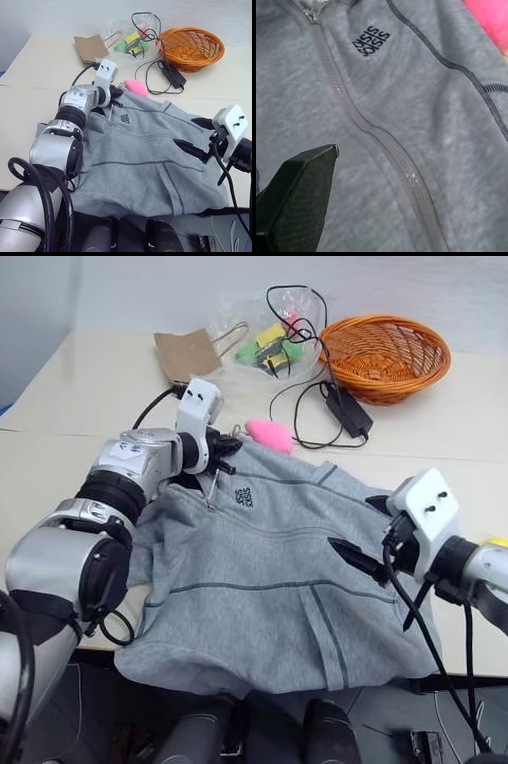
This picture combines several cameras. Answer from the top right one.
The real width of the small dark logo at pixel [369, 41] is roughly 30 mm.
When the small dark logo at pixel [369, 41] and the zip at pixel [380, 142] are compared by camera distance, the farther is the small dark logo.
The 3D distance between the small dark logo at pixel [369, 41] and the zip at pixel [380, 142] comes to 106 mm.
